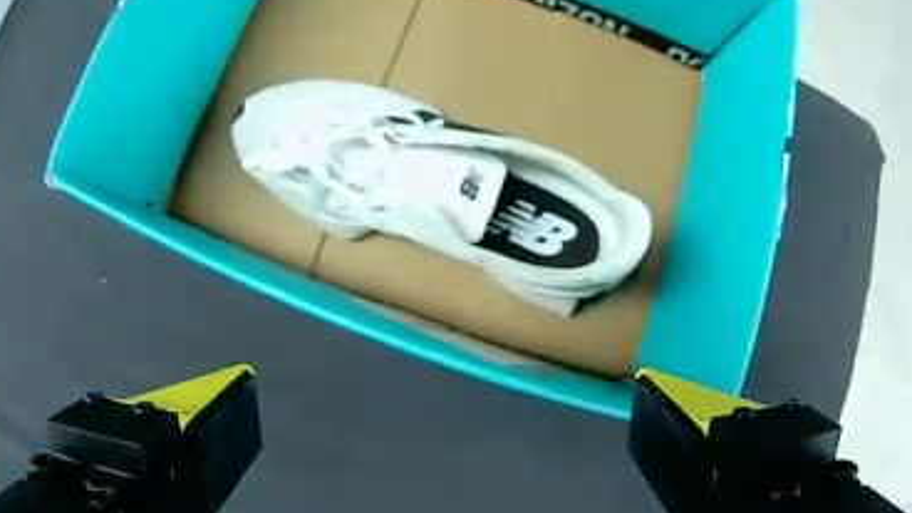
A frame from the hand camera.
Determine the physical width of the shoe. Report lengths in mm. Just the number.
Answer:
72
